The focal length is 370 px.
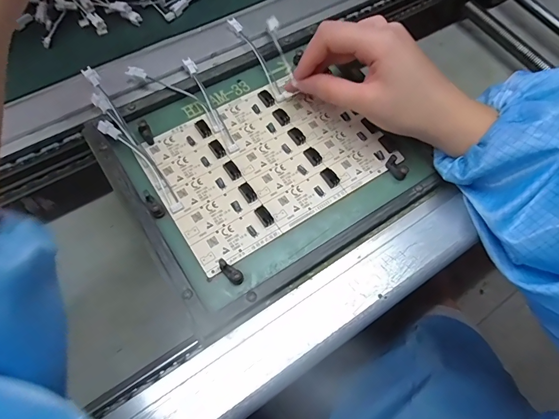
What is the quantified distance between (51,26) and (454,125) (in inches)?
14.34

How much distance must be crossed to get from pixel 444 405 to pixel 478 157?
1.064 ft

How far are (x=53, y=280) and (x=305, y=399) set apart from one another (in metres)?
0.451

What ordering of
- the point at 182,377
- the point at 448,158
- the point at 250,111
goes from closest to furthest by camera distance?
1. the point at 182,377
2. the point at 448,158
3. the point at 250,111

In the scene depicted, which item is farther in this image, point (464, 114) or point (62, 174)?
point (62, 174)

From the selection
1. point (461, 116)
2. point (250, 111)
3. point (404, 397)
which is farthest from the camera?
point (404, 397)

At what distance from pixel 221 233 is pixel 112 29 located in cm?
23.2

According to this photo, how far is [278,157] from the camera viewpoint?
31.5 cm

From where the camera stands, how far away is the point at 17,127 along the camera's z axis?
321 mm

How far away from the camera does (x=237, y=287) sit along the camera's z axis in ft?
0.880

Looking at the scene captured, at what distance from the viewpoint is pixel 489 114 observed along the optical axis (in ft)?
0.907

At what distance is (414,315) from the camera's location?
0.658 m

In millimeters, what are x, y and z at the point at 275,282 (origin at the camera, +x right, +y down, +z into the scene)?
(-2, 52, 261)

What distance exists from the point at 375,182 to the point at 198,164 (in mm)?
149

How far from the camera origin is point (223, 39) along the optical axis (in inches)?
13.87

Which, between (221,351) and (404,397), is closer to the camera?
(221,351)

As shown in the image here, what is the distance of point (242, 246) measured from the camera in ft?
0.922

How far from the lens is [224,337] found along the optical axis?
10.02 inches

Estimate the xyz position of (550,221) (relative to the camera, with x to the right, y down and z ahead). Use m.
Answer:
(0.179, 0.008, 0.246)

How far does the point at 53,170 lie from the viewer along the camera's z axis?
0.327 m

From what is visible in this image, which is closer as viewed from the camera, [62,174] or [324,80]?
[324,80]

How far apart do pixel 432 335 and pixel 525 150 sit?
0.387 m

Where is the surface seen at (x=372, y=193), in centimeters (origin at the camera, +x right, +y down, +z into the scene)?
(7.7, -1.3, 30.8)
